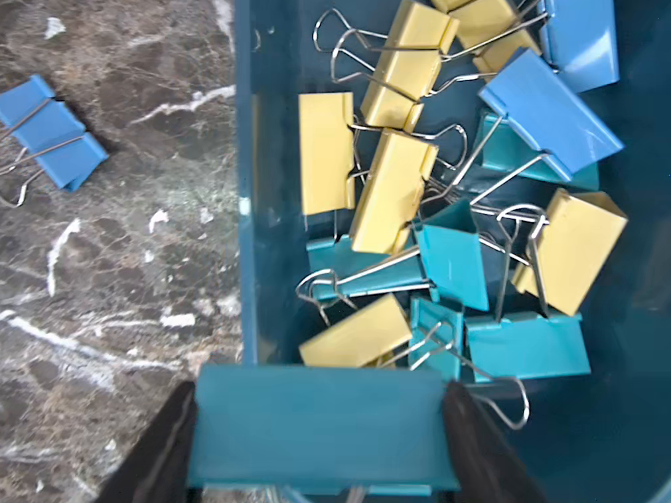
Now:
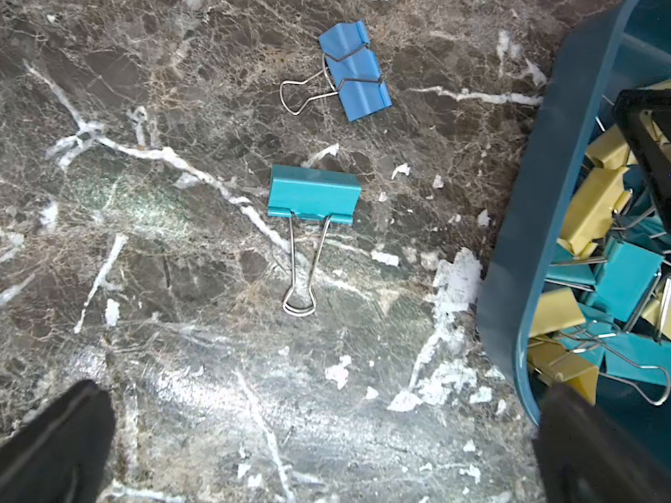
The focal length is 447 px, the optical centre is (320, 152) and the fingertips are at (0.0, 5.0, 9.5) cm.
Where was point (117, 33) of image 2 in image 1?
out of view
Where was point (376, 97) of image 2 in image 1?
[85, 154]
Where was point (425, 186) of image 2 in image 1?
[193, 225]
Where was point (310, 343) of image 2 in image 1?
[134, 430]
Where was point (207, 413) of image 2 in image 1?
out of view
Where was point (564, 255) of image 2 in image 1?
[366, 259]
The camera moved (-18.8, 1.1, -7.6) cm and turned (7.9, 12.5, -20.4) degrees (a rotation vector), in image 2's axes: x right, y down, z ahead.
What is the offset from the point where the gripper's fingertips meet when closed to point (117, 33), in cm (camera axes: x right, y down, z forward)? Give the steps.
Match in image 1: out of view, so can't triangulate
Depth ≈ 24.9 cm
Right of the camera ≈ -11.3 cm
Down from the camera ≈ -6.2 cm
Offset = (right, down, depth) − fingertips = (-11.3, -6.2, 24.9) − (0.0, 5.0, 9.5) = (-11.3, -11.2, 15.4) cm
Would the fingertips close on that exact spot? no
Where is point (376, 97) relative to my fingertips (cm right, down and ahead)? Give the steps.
Match in image 1: (85, 154)
Lens distortion: small
Without the rotation = (85, 154) rotated by (-7.9, -12.5, 20.4) degrees = (-49, 106)
Shift in x = -49 − 376 = -425 px
Pixels from centre = -49 − 320 = -369 px
Depth = (focal length × move right − pixels from centre × move ahead) / shift = (447 × (-18.8) − (-369) × (-7.6)) / (-425) = (-8403.6 − 2804.4) / (-425) = -11208 / (-425) = 26.4 cm
Right of the camera ≈ 3.3 cm
Down from the camera ≈ -3.0 cm
Offset = (right, down, depth) − fingertips = (3.3, -3.0, 26.4) − (0.0, 5.0, 9.5) = (3.3, -8.0, 16.9) cm
Would the fingertips close on that exact spot? no
